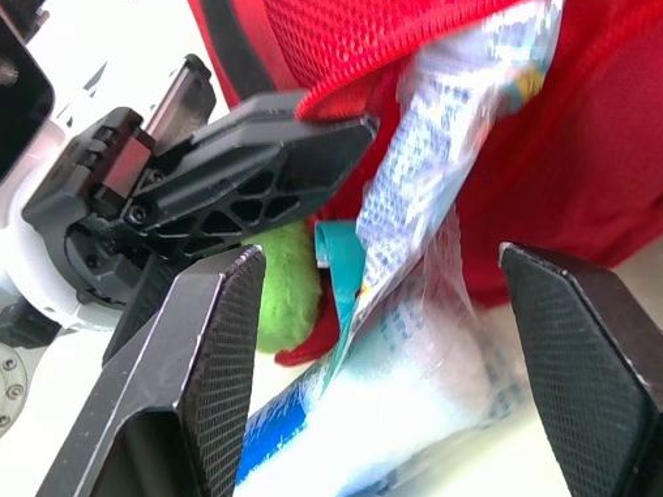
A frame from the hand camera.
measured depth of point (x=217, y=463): 6.8 cm.
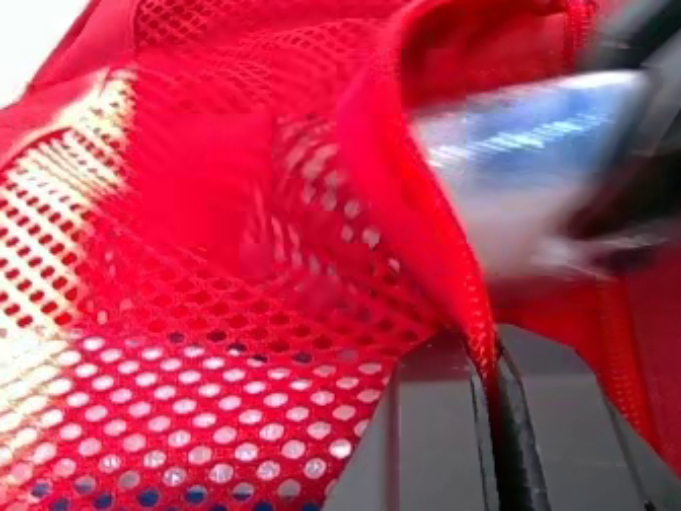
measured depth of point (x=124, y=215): 15.2 cm.
